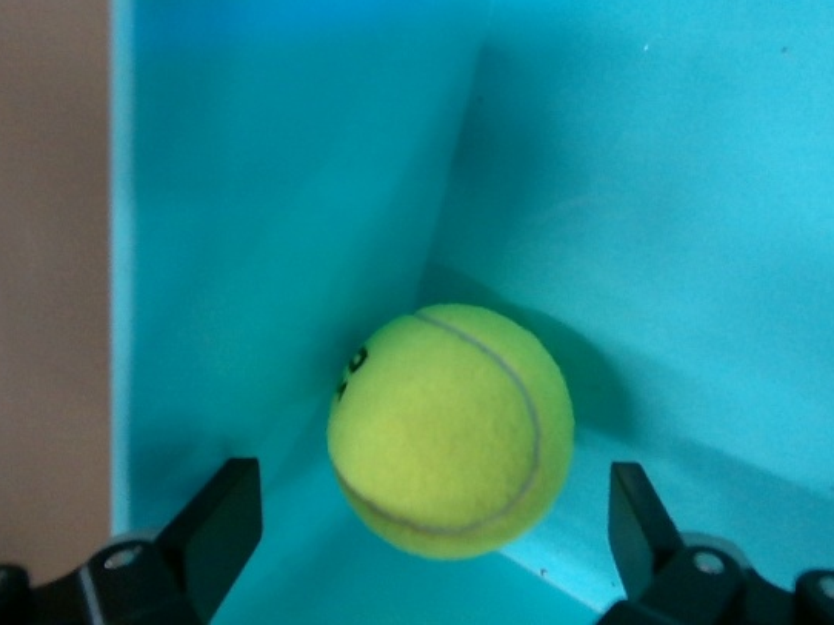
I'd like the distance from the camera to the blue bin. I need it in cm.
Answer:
The depth of the blue bin is 15.2 centimeters.
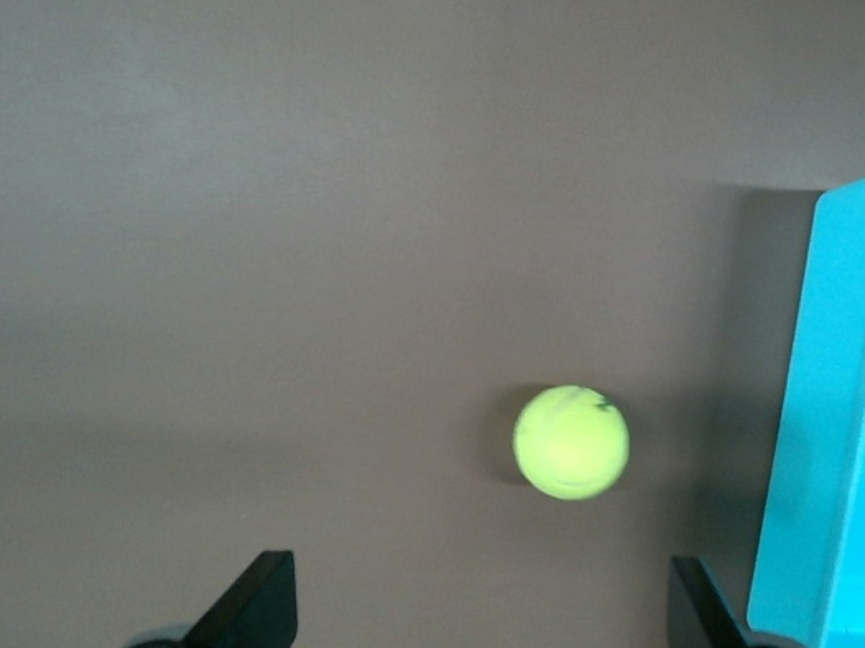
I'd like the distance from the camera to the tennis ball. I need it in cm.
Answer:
The depth of the tennis ball is 35.2 centimeters.
